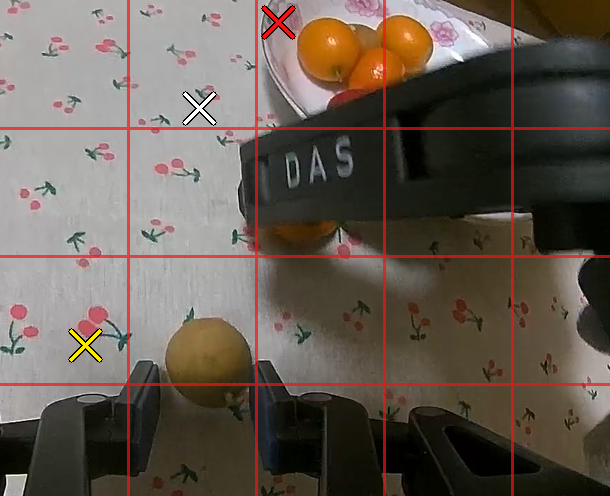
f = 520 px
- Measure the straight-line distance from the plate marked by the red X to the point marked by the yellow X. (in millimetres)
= 187
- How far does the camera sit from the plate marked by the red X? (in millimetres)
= 254
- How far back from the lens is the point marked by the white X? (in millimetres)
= 240
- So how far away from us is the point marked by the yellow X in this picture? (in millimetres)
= 163
